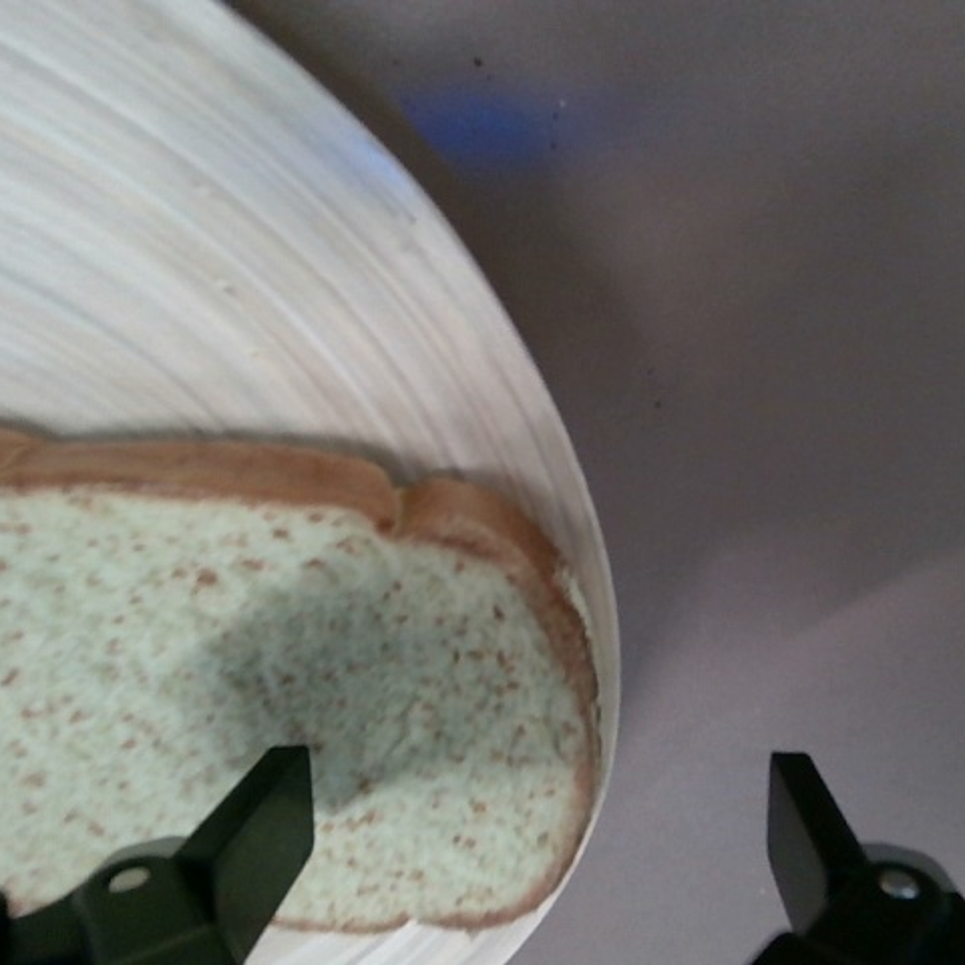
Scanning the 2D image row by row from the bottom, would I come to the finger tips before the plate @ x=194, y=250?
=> Yes.
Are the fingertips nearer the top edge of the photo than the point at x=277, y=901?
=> Yes.
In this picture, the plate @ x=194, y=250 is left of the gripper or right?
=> Left.
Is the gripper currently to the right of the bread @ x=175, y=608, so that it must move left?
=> Yes.
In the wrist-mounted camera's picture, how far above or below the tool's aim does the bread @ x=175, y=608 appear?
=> Up 41 mm.
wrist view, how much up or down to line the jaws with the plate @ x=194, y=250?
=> Up 101 mm.
